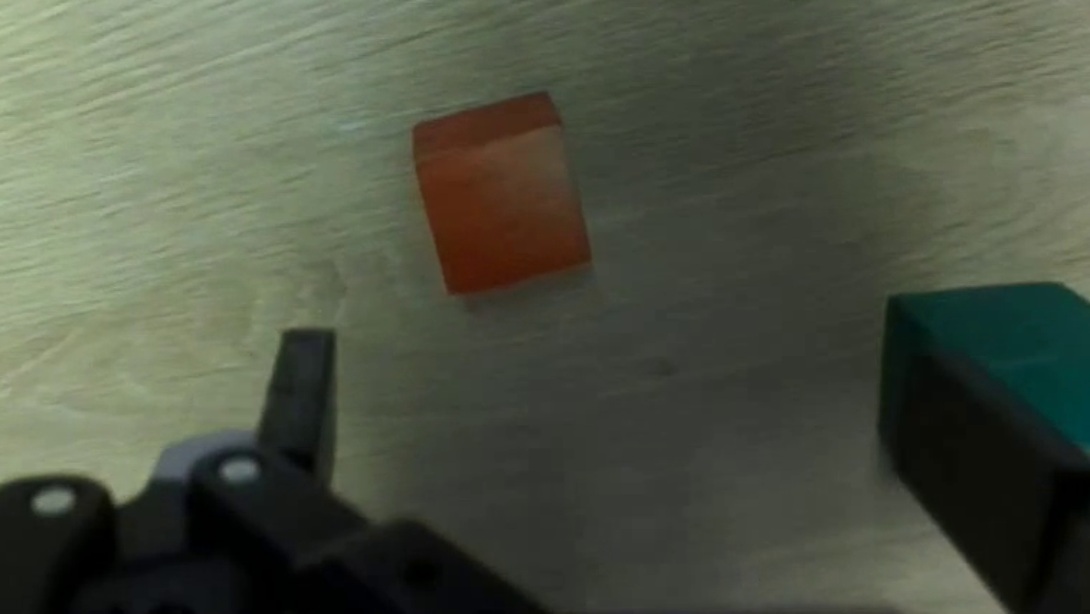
Find the true width of the orange block. Measure in inches. Leave out the unit. 1.5
distance camera the orange block
Measure in inches. Leave out the unit. 10.8
